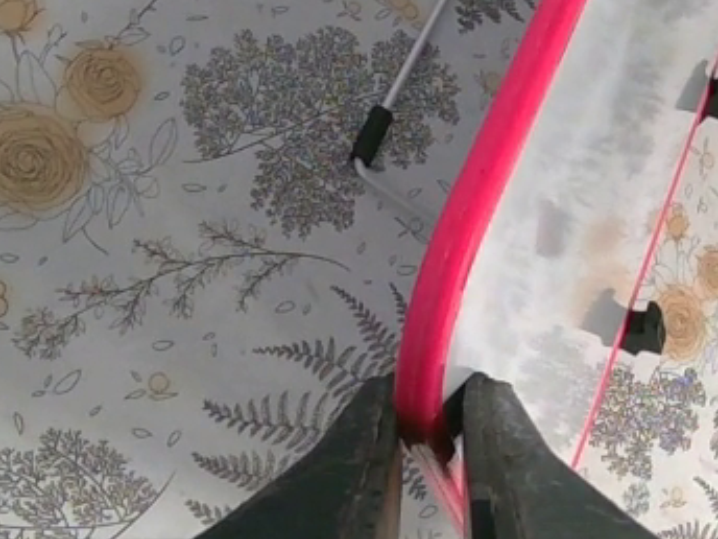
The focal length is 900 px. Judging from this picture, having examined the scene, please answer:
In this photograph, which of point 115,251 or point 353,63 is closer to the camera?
point 115,251

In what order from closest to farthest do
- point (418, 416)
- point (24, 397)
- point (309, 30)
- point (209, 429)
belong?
point (418, 416) < point (24, 397) < point (209, 429) < point (309, 30)

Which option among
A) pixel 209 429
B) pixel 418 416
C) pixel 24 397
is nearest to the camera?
pixel 418 416

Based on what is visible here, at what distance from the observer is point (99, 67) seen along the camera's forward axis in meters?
0.350

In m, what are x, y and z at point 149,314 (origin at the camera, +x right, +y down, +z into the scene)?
(-0.078, 0.017, 0.346)

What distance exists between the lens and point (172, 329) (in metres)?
0.349

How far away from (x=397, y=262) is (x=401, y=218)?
0.78 inches

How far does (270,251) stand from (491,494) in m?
0.286

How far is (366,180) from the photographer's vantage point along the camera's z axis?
1.291 ft

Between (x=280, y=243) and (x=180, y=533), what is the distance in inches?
4.68

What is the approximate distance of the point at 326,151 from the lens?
1.272ft

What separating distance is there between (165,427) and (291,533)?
27.2cm

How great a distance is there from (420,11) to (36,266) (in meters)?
0.206

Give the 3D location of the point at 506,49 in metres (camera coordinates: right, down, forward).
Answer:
(0.073, -0.108, 0.437)

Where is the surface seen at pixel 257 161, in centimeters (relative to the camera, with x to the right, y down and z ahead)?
(-4.0, -4.4, 37.4)

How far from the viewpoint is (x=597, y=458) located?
43.4 cm

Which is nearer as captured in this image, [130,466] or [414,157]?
[130,466]

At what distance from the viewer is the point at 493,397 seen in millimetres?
125

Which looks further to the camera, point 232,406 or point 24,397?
point 232,406

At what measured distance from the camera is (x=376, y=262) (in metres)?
0.392

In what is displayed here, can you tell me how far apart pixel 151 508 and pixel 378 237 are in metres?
0.144

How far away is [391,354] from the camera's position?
389mm

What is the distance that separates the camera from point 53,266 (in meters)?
0.334
